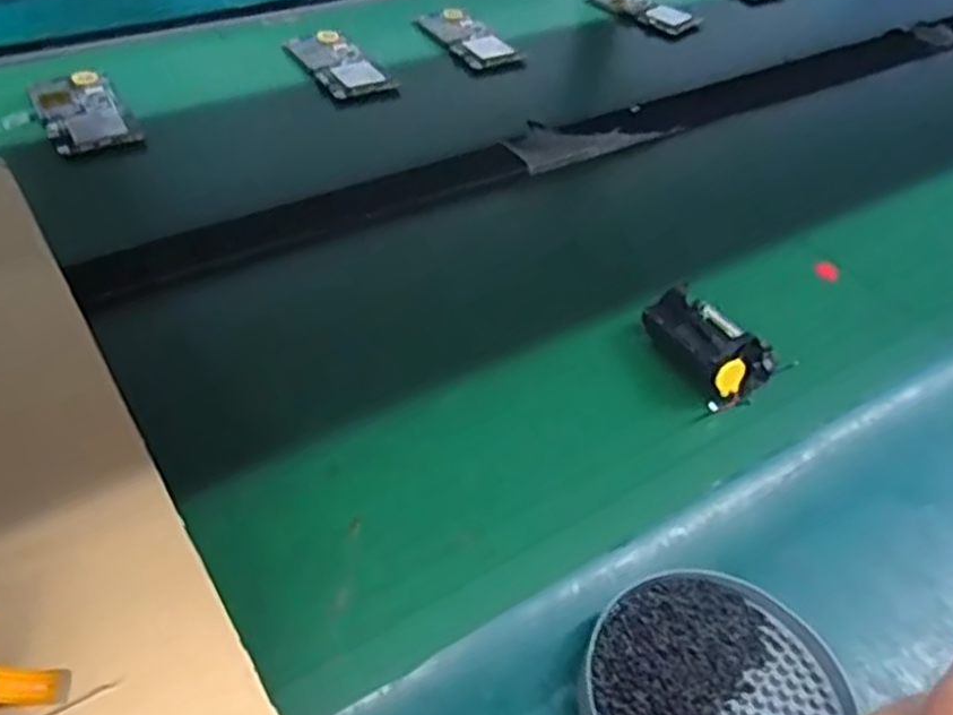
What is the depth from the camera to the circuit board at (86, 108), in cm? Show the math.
Edges: (46, 137), (128, 110)
Actual size parallel to the image plane ≈ 7.0 cm
Apparent size = √((128 − 46)² + (137 − 110)²) = 86 px
Focal length ≈ 830 px
Distance from the camera = focal length × actual size ÷ apparent size = 830 × 7.0 ÷ 86 = 67.6 cm
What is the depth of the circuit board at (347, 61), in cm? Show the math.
Edges: (284, 45), (396, 90)
Actual size parallel to the image plane ≈ 11.2 cm
Apparent size = √((396 − 284)² + (90 − 45)²) = 121 px
Distance from the camera = focal length × actual size ÷ apparent size = 830 × 11.2 ÷ 121 = 76.8 cm
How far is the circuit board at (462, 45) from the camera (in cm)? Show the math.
Edges: (416, 20), (522, 60)
Actual size parallel to the image plane ≈ 11.5 cm
Apparent size = √((522 − 416)² + (60 − 20)²) = 113 px
Distance from the camera = focal length × actual size ÷ apparent size = 830 × 11.5 ÷ 113 = 84.5 cm
